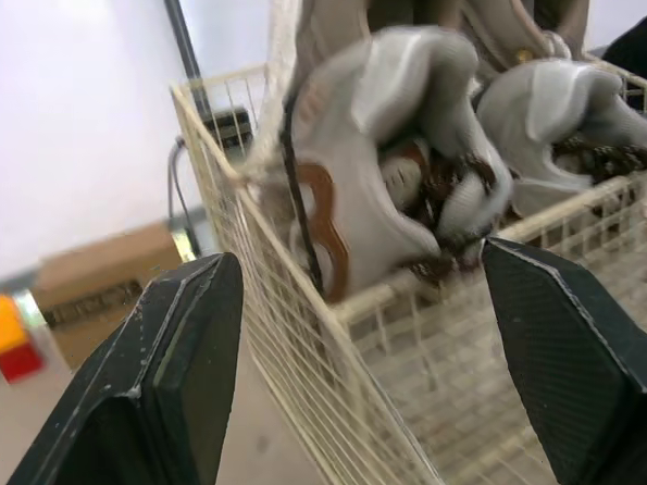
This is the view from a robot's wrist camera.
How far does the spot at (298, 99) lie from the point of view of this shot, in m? 0.163 metres
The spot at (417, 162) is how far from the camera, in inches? 6.0 inches
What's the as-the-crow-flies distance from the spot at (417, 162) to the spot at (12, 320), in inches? 16.0 inches
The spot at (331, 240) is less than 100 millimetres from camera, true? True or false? false
